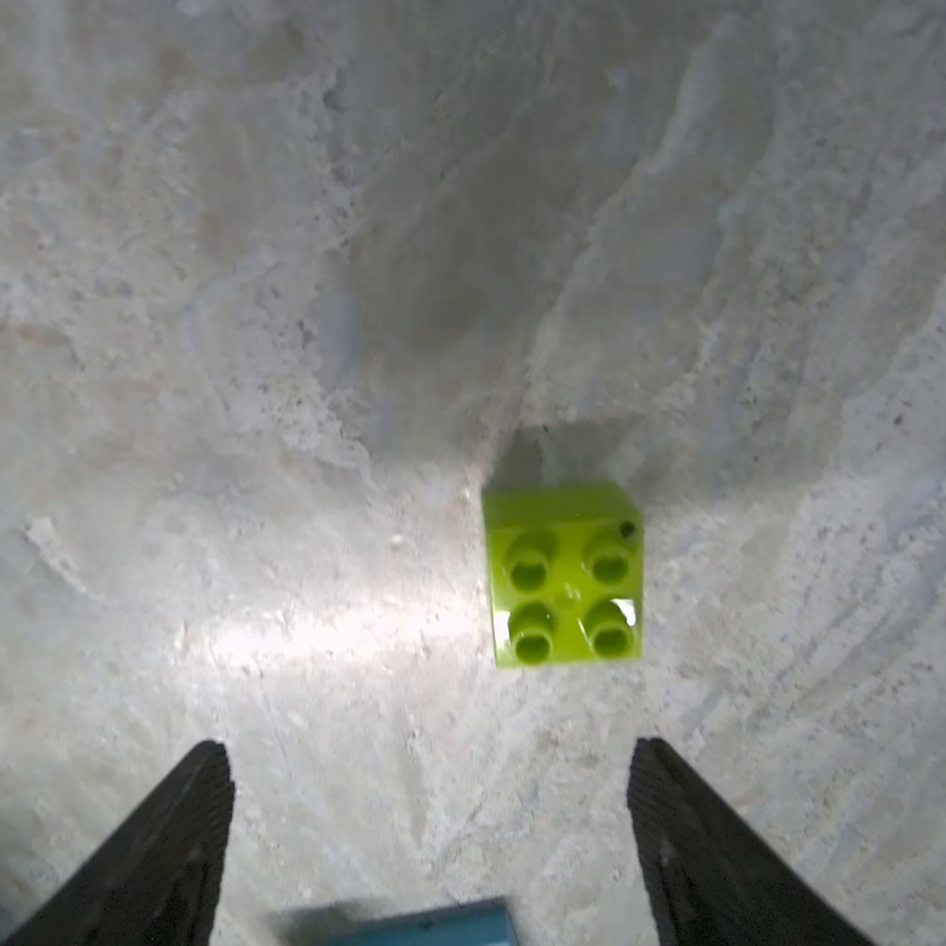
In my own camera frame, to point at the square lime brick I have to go up.
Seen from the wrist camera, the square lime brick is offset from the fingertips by 28 mm to the right.
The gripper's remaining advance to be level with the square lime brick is 29 mm.
